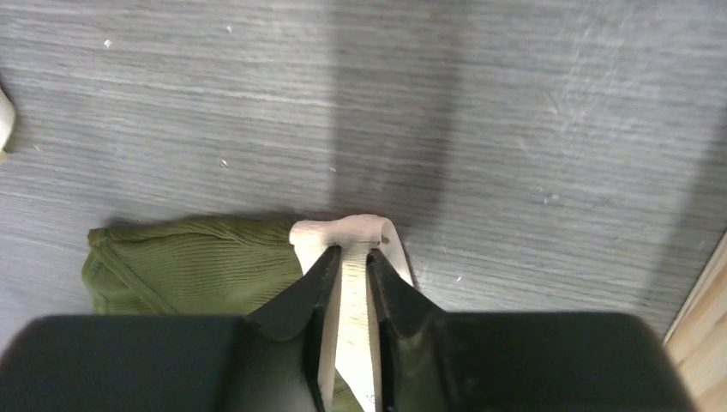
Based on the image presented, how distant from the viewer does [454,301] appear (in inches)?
6.12

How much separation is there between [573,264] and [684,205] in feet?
0.120

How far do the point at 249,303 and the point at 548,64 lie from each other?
165 millimetres

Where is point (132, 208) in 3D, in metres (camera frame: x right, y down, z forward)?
(-0.107, -0.001, 0.173)

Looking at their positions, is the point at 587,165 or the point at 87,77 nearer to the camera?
the point at 587,165

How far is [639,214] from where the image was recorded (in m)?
0.113

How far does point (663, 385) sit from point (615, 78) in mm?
90

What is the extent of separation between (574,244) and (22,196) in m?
0.256

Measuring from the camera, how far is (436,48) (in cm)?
10.1

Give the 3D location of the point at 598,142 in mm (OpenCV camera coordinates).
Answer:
(68, -19, 104)

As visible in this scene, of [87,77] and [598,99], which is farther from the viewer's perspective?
[87,77]

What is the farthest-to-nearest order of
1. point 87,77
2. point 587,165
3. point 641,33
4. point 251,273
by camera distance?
point 251,273 → point 87,77 → point 587,165 → point 641,33

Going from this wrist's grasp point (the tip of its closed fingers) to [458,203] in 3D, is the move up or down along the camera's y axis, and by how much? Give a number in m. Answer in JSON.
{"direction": "up", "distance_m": 0.020}

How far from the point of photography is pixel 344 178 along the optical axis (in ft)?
0.439

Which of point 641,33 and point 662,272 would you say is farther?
point 662,272

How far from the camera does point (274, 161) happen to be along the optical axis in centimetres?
13.7

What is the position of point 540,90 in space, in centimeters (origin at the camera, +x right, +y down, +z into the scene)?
(5.0, -3.3, 10.0)

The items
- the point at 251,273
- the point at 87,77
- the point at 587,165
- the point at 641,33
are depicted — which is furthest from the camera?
the point at 251,273

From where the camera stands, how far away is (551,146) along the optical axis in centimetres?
10.8

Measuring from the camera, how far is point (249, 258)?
16.8 centimetres

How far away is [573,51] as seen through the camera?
0.093 metres

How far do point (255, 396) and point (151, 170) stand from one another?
5.43 inches

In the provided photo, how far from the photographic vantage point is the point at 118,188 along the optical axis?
0.167 m

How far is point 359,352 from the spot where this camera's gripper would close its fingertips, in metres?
0.068

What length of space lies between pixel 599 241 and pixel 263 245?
126 mm

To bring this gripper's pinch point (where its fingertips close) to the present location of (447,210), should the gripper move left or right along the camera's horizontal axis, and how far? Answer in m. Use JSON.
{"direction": "right", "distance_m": 0.034}

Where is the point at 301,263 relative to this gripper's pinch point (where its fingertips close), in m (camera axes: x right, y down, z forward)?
(-0.022, 0.004, 0.010)
